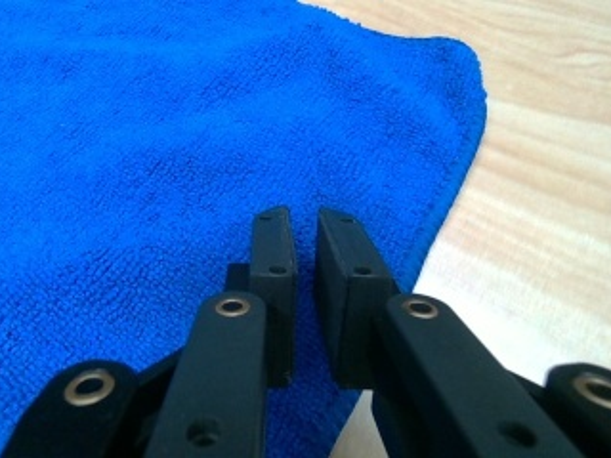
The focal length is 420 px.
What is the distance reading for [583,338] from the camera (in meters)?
0.114

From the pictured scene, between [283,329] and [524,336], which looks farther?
[524,336]

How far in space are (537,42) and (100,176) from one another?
17.2 centimetres

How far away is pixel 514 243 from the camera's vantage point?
127 millimetres

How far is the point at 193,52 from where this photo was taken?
0.491ft

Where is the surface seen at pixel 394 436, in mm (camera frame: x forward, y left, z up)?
(66, -14, -33)

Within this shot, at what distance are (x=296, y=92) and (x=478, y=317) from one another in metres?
0.088

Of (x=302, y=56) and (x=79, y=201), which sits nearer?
(x=79, y=201)

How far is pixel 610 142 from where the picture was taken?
0.149 metres

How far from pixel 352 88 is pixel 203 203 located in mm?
64

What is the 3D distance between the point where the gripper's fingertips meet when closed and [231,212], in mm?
21

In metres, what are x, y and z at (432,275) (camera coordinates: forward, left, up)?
(0.115, -0.034, -0.013)

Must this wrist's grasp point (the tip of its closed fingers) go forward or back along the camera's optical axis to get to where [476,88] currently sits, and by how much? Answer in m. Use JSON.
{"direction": "forward", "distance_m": 0.023}

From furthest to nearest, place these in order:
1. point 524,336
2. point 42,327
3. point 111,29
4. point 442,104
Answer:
point 111,29
point 442,104
point 524,336
point 42,327

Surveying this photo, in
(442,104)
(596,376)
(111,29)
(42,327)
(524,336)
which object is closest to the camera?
(596,376)

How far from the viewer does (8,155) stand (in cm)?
12.1

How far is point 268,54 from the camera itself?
14.6 centimetres

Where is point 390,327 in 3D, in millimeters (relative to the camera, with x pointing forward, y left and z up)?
(68, -13, -16)

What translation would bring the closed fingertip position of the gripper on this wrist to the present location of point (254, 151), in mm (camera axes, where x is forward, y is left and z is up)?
(8, 14, 29)

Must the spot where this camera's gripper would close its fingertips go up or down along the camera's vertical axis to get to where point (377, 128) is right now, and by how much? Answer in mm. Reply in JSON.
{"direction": "up", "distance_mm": 37}

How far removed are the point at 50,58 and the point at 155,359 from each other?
0.420 ft

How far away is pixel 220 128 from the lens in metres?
0.126

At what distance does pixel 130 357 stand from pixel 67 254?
30mm

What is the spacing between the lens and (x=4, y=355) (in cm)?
8.6

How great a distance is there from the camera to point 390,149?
123 mm
